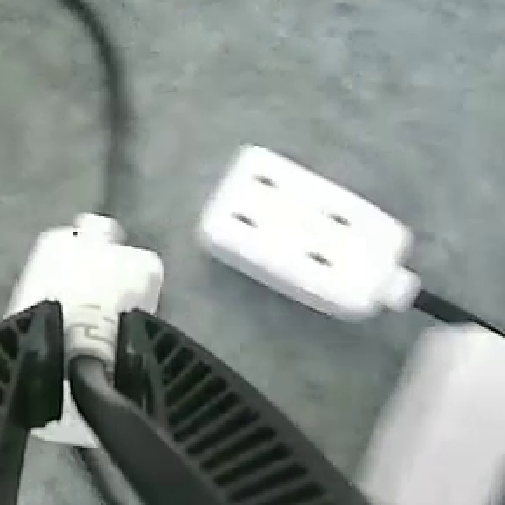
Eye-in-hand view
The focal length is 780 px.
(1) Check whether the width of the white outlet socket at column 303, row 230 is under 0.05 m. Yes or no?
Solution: yes
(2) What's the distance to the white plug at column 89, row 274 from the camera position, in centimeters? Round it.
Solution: 15 cm
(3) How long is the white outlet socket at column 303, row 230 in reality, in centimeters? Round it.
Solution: 6 cm
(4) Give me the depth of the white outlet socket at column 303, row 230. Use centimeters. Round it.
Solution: 20 cm
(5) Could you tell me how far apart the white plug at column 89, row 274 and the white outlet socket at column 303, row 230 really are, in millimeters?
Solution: 75 mm
